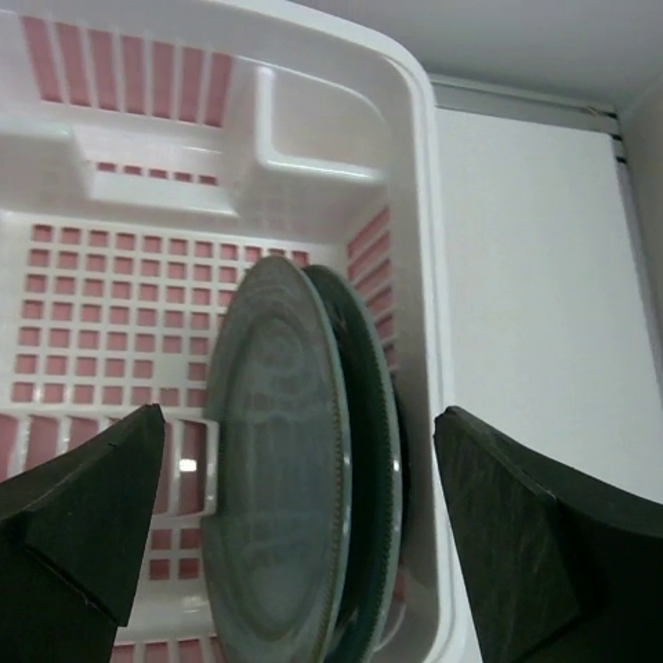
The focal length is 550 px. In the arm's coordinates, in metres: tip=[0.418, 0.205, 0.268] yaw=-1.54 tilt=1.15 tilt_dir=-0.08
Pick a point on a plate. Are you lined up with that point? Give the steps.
Plate: at (375, 542)
Spot straight below the gripper: (223, 463)
Offset right in the image ~ 0.042 m
Offset up in the image ~ -0.038 m
Image right, in the arm's axes = (cos(yaw), sin(yaw)) = (cos(-1.54), sin(-1.54)) = (0.031, -1.000)
Image up, in the arm's axes = (-sin(yaw), cos(yaw)) = (1.000, 0.031)
Move = offset right * image right + offset up * image up = 0.042 * (0.031, -1.000) + (-0.038) * (1.000, 0.031) = (-0.037, -0.043) m
New position = tip + move = (0.418, 0.205) + (-0.037, -0.043) = (0.381, 0.162) m
Distance to move = sqrt((-0.037)**2 + (-0.043)**2) = 0.057 m
Lined up (within 0.02 m)? 0.057 >= 0.02, so no
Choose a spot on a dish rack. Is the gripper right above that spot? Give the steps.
Dish rack: at (80, 166)
Spot straight below the gripper: (223, 463)
Offset right in the image ~ -0.105 m
Offset up in the image ~ 0.192 m
Image right, in the arm's axes = (cos(yaw), sin(yaw)) = (cos(-1.54), sin(-1.54)) = (0.031, -1.000)
Image up, in the arm's axes = (-sin(yaw), cos(yaw)) = (1.000, 0.031)
Move = offset right * image right + offset up * image up = -0.105 * (0.031, -1.000) + 0.192 * (1.000, 0.031) = (0.189, 0.111) m
New position = tip + move = (0.418, 0.205) + (0.189, 0.111) = (0.607, 0.316) m
Distance to move = sqrt(0.189**2 + 0.111**2) = 0.219 m
Lined up (within 0.02 m)? 0.219 >= 0.02, so no
